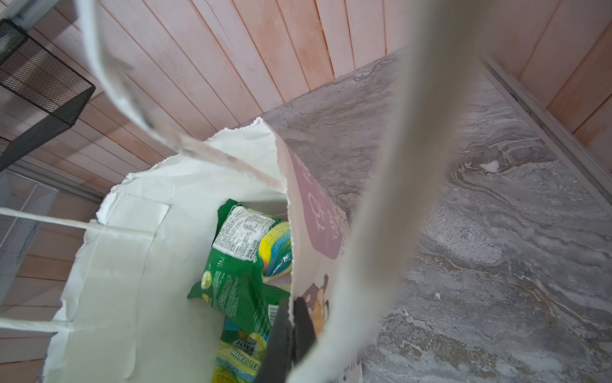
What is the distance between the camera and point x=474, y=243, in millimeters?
288 millimetres

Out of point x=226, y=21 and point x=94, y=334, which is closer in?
point x=94, y=334

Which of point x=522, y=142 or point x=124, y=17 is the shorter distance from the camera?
point x=522, y=142

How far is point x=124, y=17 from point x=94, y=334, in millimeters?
498 millimetres

